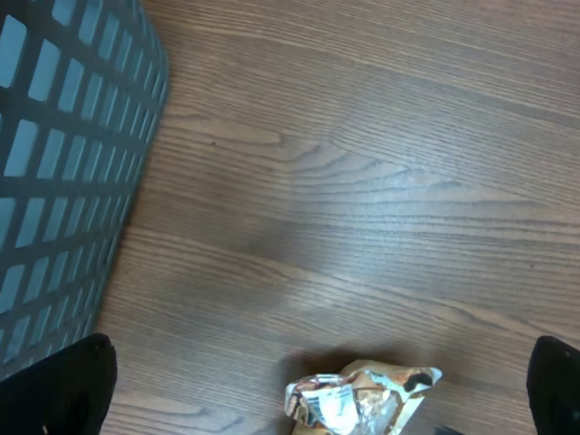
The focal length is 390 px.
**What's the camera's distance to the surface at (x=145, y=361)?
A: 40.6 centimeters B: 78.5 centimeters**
A: 40.6 centimeters

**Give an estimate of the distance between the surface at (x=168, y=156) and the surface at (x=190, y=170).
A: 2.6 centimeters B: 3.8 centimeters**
A: 2.6 centimeters

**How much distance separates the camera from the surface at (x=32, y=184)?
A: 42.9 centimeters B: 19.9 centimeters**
B: 19.9 centimeters

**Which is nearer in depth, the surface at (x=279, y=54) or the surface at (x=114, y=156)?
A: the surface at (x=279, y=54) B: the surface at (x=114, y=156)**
B: the surface at (x=114, y=156)

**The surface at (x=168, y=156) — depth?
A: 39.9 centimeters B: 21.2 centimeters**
A: 39.9 centimeters

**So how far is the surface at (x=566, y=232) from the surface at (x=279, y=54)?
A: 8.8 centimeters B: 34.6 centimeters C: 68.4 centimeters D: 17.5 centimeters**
B: 34.6 centimeters

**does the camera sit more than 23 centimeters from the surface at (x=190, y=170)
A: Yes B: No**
A: Yes

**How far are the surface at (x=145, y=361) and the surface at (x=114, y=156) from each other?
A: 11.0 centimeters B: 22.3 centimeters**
B: 22.3 centimeters

